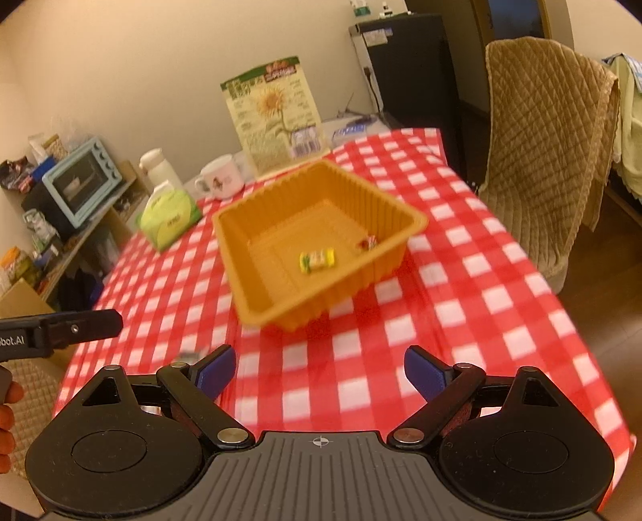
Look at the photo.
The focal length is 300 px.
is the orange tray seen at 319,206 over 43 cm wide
No
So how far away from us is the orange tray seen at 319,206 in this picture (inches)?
Approx. 19.8 in
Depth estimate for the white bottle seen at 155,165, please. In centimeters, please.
Approx. 63.0 cm
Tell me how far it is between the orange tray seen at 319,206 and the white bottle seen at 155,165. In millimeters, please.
Approx. 458 mm
